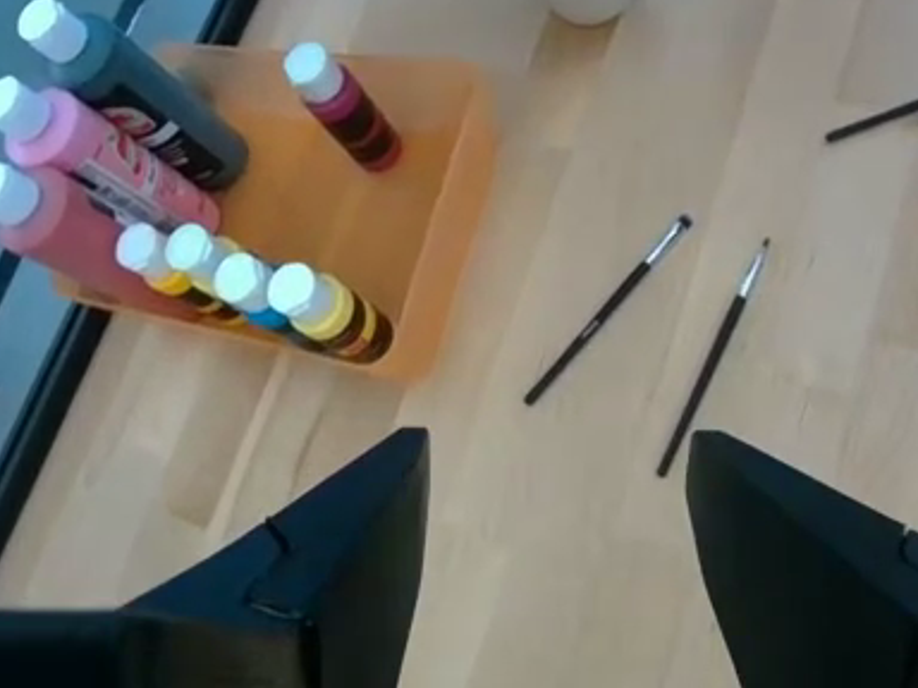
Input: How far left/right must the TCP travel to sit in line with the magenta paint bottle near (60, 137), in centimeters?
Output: Roughly 24.2 cm left for the magenta paint bottle near (60, 137).
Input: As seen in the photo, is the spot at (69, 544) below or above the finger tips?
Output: In the photo, the spot at (69, 544) is below the finger tips.
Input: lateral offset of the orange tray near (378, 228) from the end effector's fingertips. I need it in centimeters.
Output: Around 8.1 cm left.
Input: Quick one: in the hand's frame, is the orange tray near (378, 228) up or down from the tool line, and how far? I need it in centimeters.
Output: In the tool frame, the vertical correction needed to align with the orange tray near (378, 228) is 5.5 cm down.
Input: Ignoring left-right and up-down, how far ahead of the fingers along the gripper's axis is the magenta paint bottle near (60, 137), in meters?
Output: 0.331 m.
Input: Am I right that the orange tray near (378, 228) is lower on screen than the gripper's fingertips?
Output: No.
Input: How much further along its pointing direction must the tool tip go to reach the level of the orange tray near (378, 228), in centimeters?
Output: Roughly 39.7 cm.
